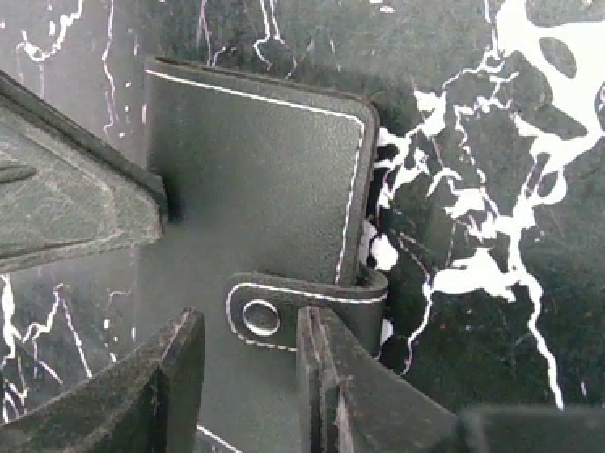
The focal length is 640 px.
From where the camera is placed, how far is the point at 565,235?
0.433 ft

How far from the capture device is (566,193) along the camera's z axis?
13.0cm

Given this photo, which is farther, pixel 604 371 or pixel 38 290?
pixel 38 290

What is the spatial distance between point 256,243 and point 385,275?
1.31 inches

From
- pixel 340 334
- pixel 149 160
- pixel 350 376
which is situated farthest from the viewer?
pixel 149 160

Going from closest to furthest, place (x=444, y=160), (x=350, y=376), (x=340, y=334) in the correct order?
(x=350, y=376) < (x=340, y=334) < (x=444, y=160)

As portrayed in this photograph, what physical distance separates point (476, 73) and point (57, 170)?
101 millimetres

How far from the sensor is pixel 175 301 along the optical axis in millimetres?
185

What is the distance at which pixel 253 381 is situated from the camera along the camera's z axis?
17.1 cm

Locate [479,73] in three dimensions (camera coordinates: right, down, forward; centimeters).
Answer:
(3.7, -3.2, 13.6)

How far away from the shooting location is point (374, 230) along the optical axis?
158 millimetres

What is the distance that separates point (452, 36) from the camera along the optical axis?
0.138 meters

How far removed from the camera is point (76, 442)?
69 mm

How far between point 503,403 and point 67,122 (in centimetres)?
13.3

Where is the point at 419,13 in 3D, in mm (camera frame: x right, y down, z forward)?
(26, -47, 141)

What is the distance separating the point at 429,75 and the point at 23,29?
160 mm

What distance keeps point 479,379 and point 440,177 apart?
48mm

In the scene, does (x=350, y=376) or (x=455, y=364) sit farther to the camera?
(x=455, y=364)

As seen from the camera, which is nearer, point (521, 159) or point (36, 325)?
point (521, 159)

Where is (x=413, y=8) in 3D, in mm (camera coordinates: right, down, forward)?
(24, -48, 142)

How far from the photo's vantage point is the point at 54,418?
0.080 m

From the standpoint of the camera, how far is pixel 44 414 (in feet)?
0.266

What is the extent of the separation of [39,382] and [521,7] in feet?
0.794
